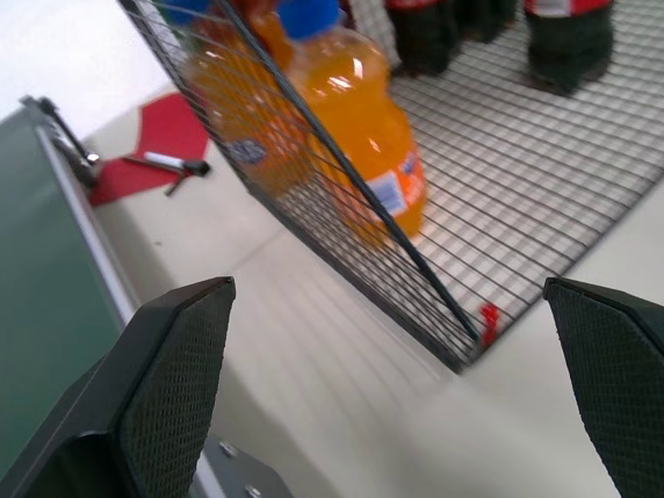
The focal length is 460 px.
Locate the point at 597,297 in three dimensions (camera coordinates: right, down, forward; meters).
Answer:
(0.050, 0.009, 0.085)

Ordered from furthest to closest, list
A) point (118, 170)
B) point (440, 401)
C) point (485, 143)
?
point (118, 170), point (485, 143), point (440, 401)

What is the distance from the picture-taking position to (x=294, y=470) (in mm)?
237

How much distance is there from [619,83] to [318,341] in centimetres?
28.9

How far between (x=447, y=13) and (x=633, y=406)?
15.05 inches

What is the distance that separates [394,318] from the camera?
27.0cm

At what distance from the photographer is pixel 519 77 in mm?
373

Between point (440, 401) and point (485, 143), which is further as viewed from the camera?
point (485, 143)

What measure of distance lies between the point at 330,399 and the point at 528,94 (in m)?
0.28

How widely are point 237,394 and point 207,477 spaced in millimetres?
105

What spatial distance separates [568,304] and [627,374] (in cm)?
2.4

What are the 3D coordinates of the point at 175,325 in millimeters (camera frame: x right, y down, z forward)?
(-25, 12, 74)

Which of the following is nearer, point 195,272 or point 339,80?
point 339,80

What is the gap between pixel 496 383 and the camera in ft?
0.75

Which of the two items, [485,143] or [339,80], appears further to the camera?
[485,143]

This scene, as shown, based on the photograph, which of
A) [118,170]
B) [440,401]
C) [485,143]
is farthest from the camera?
[118,170]

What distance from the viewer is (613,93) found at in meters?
0.33

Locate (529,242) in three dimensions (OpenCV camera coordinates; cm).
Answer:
(11.9, -0.4, 27.2)

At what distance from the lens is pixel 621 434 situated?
0.242ft

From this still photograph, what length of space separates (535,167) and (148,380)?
30.2 centimetres

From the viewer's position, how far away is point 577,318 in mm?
91

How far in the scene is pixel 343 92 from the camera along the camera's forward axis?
9.41 inches

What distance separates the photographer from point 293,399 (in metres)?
0.26
